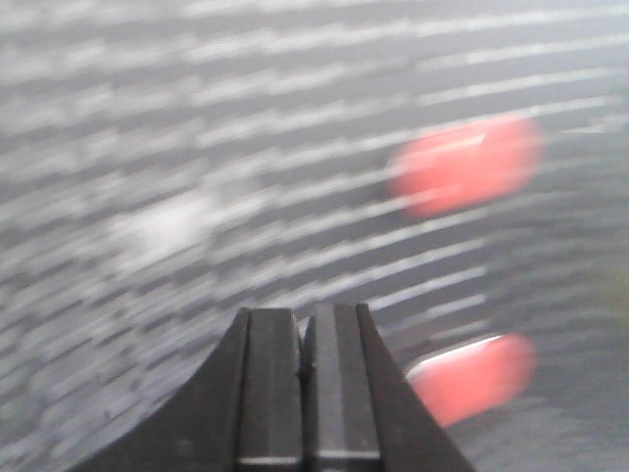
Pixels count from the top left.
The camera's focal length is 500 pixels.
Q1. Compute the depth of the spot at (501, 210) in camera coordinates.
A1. The spot at (501, 210) sits about 27.8 cm away.

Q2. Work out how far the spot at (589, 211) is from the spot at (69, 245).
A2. approx 28.6 cm

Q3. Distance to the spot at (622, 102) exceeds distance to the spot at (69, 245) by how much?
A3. Roughly 11.4 cm farther from the camera.

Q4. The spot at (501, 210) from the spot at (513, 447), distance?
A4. Looks like 15.5 cm.

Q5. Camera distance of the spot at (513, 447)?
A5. I'd say 32.6 cm.

